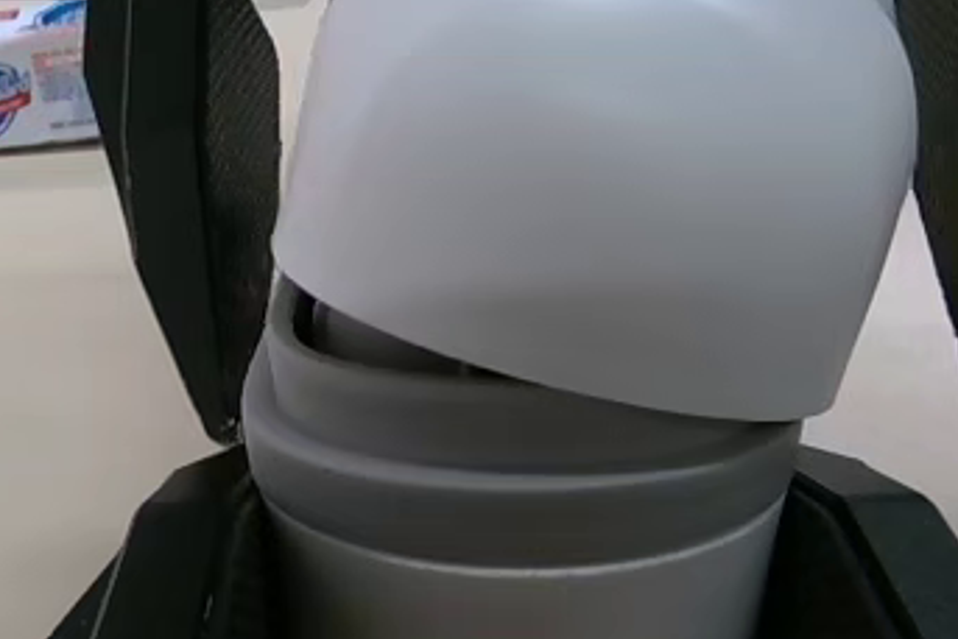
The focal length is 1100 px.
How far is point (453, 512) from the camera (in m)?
0.07
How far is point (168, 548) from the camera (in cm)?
7.5
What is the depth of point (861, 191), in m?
0.07
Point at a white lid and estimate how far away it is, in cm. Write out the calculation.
Position in the image: (607, 149)
Endpoints: (325, 25), (900, 200)
Size in pixels = √((900 − 325)² + (200 − 25)²) = 601 px
Real size ≈ 3.9 cm
Distance from the camera = focal length × real size ÷ size in pixels = 1100 × 3.9 ÷ 601 = 7.1 cm
